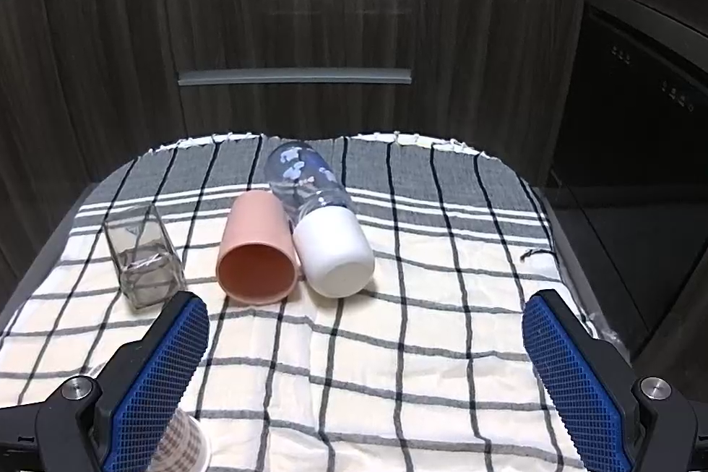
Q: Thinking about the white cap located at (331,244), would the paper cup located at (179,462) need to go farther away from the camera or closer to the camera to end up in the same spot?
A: Farther
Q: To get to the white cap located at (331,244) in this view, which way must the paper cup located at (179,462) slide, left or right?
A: Right
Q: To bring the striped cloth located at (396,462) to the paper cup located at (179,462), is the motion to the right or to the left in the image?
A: Left
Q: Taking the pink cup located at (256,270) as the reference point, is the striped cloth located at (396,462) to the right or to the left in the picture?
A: Right
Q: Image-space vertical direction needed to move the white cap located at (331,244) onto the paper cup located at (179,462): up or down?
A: Down
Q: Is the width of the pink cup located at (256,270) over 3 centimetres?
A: Yes
